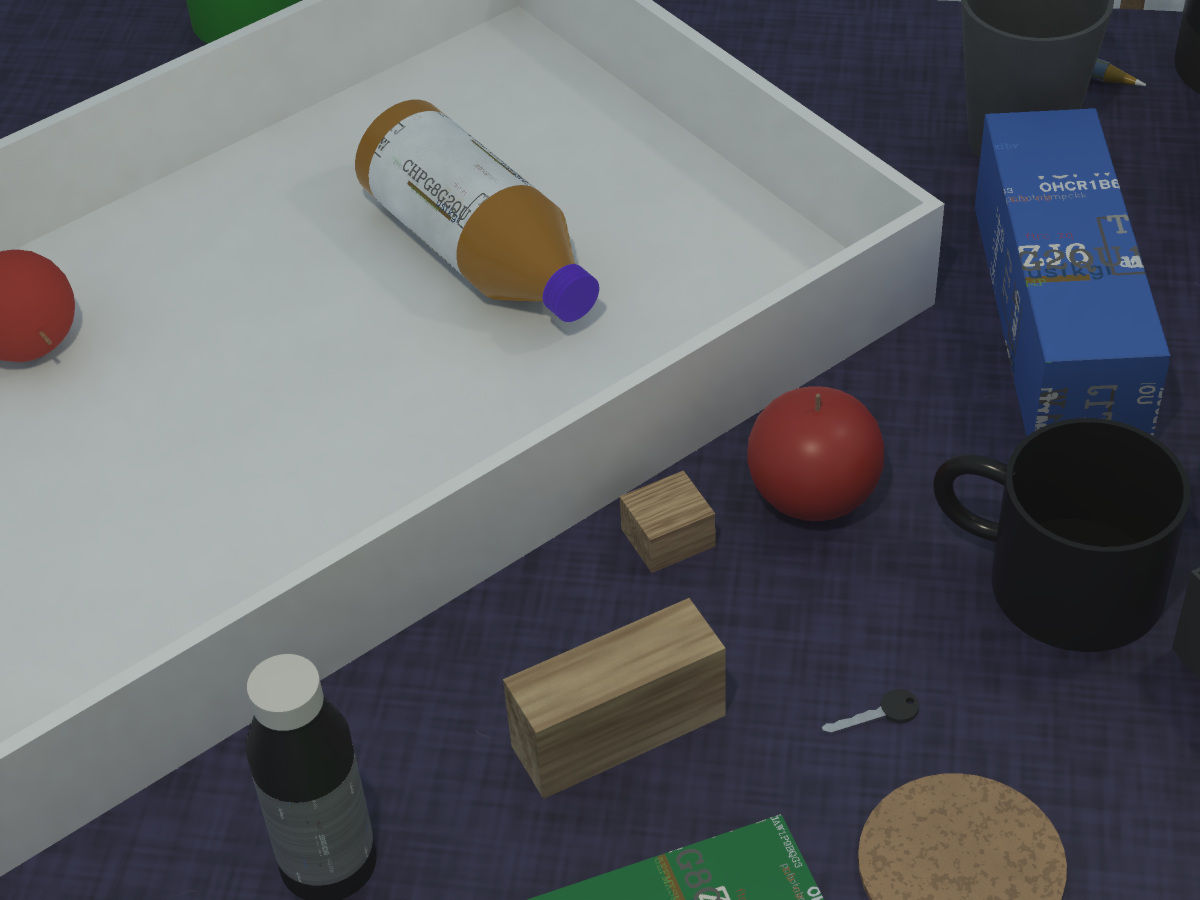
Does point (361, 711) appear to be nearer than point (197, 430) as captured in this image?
Yes

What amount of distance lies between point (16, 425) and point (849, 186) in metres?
0.489

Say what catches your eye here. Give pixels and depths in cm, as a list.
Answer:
- bottle (472,209): 118.9 cm
- mug (1087,506): 108.3 cm

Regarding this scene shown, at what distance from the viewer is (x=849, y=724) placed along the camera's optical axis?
101.1cm

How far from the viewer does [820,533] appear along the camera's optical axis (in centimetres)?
109.8

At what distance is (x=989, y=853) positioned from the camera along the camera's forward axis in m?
0.957

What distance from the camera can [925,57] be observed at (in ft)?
4.502

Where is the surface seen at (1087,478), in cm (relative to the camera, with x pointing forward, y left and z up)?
(106.8, -24.7, -1.4)

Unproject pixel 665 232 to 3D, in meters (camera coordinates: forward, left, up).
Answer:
(1.261, -0.039, 0.130)

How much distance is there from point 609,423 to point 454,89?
0.377m

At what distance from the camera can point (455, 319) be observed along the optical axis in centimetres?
121.7

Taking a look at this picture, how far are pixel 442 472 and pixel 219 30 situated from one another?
0.429 metres

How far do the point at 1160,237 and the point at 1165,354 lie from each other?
189 mm

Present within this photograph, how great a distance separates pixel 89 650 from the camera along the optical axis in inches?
41.81

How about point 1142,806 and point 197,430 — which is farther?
point 197,430

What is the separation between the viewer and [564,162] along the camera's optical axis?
131.0 cm

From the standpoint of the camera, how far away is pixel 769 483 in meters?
1.073

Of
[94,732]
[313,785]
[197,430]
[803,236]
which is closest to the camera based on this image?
[313,785]
